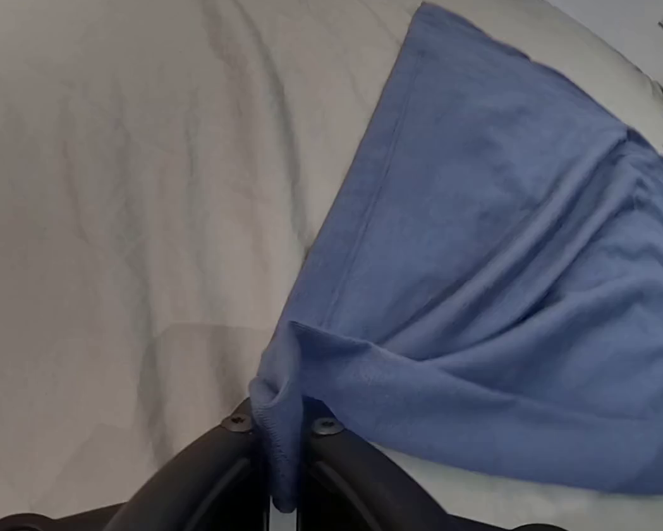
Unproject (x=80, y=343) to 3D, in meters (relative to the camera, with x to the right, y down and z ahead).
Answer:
(-0.102, 0.034, 0.122)

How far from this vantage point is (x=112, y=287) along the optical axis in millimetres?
135

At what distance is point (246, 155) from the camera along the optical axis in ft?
0.588

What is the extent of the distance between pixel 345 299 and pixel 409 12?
37.4 centimetres

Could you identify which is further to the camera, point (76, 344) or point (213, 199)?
point (213, 199)

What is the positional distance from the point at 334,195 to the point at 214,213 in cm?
6.1

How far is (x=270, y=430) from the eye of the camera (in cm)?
9.0

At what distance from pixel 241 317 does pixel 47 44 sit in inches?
11.00

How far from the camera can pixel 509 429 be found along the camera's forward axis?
0.152 meters

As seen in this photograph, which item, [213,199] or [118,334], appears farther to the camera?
[213,199]

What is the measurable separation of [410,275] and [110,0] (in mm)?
365

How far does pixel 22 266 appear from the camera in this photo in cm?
12.5

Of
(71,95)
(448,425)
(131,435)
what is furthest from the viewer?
(71,95)

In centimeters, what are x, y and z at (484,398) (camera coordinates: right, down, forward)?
(7.1, 6.1, 15.1)

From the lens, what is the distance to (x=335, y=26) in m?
0.278

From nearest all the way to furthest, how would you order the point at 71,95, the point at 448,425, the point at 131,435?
the point at 131,435 < the point at 448,425 < the point at 71,95

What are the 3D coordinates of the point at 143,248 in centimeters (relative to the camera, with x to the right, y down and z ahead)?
(-8.4, -0.7, 14.5)

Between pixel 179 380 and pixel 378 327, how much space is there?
0.279 feet

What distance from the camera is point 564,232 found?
21.4 centimetres

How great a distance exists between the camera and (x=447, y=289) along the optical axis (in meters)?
0.173

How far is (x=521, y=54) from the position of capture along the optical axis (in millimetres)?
369

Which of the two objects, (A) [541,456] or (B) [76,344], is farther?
(A) [541,456]

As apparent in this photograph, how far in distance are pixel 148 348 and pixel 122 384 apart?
19 millimetres
